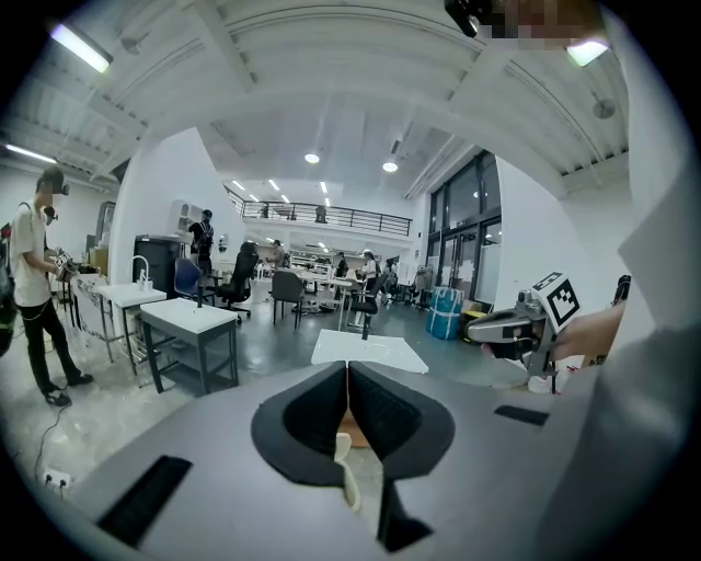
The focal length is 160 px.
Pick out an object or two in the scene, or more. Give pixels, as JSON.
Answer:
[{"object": "bin", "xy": [347, 474]}]

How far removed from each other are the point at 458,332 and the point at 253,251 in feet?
12.03

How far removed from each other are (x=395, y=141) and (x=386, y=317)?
4.90 metres

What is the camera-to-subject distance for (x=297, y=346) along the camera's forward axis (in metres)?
1.76

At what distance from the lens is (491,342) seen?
20.7cm

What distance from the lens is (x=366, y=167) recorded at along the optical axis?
16.787 feet

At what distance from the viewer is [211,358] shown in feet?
3.14

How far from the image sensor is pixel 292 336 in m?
1.99

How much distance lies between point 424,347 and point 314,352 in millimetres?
2028

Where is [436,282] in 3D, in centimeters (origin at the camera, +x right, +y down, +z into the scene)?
(289.8, 4.8, 488.9)

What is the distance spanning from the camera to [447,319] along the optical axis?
257.1cm

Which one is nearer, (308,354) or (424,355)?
(308,354)

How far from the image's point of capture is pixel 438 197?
526.3 cm

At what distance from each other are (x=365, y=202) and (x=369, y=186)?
2.215 ft

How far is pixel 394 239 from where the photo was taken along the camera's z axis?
6.01 meters

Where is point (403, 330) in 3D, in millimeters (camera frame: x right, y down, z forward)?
(1084, 938, 2936)

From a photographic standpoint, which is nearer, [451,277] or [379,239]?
[451,277]

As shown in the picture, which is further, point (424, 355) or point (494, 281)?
point (494, 281)
